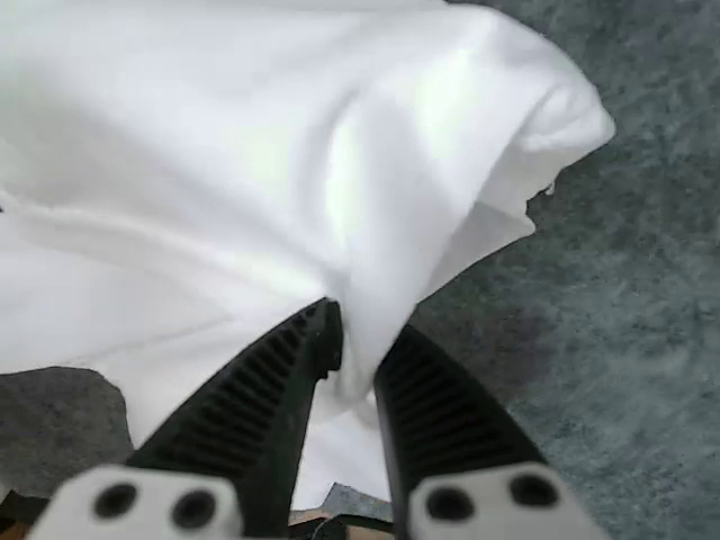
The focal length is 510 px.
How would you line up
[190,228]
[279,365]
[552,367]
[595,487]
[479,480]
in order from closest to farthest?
[479,480]
[279,365]
[190,228]
[552,367]
[595,487]

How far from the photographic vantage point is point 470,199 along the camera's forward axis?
11.8 cm

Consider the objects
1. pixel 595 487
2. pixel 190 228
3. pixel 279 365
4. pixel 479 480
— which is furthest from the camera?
pixel 595 487

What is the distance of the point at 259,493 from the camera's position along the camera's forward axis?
0.082 meters

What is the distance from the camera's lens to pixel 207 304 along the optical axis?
158mm

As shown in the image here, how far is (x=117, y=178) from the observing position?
135 millimetres

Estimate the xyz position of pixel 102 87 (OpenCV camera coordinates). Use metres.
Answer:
(-0.059, -0.041, 0.121)

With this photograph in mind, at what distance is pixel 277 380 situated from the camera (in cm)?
10.3

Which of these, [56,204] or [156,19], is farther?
[56,204]

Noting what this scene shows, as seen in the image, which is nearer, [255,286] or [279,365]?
[279,365]

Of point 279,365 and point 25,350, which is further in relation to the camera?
point 25,350

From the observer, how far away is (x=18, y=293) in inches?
6.53

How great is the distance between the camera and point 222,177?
128mm

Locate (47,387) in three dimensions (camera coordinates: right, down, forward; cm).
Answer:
(-12.2, 5.0, 20.3)

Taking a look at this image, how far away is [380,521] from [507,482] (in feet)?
0.611

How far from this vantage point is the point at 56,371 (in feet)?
0.649

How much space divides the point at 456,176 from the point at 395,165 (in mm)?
14

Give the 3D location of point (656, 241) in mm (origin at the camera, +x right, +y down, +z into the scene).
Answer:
(83, -6, 141)

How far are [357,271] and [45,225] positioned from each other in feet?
0.309

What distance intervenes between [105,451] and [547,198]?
0.210m

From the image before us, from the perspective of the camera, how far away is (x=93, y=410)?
0.209 m

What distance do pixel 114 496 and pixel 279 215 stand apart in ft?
0.245
